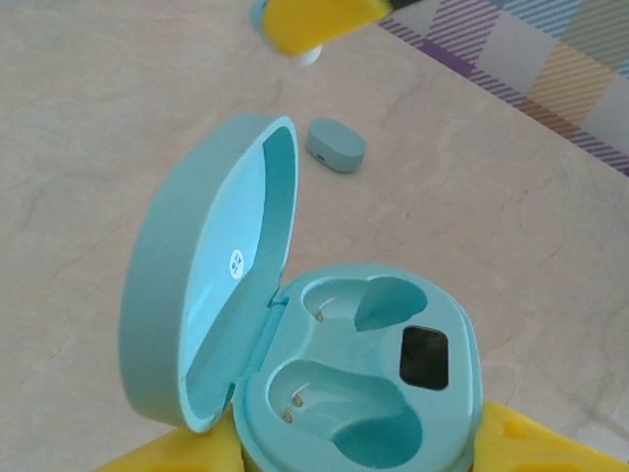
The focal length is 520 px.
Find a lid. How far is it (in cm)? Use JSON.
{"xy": [179, 298], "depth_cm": 5.7}
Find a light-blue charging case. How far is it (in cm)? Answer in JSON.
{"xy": [355, 433], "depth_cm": 8.1}
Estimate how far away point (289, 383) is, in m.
0.084
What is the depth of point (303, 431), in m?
0.073
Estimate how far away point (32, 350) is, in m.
0.300
